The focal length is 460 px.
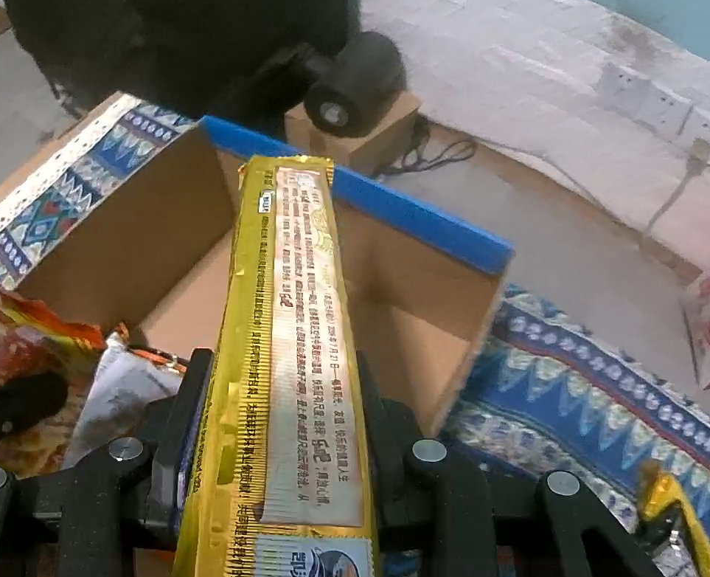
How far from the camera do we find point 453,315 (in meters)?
0.299

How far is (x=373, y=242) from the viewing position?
0.940 feet

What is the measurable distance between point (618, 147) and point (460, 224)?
0.684 m

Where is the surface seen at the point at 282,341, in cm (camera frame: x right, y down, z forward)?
(-1.6, 1.1, 9.7)

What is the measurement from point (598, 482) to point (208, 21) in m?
0.714

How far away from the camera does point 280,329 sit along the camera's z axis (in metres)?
0.099

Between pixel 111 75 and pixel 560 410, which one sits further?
pixel 111 75

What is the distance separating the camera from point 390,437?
0.089 m

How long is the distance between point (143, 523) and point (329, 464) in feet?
0.112

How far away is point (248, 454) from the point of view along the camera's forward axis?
0.247 feet

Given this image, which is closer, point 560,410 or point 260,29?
point 560,410

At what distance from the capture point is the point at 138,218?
276 millimetres

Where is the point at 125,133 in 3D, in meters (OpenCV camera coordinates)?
(-0.248, -0.169, 0.432)

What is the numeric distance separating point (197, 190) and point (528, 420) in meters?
0.281

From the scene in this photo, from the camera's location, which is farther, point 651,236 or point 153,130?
point 651,236

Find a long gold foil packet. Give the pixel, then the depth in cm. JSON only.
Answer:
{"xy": [291, 387], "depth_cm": 8.9}

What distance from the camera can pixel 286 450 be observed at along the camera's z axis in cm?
7.8

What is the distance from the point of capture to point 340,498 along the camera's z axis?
72 mm
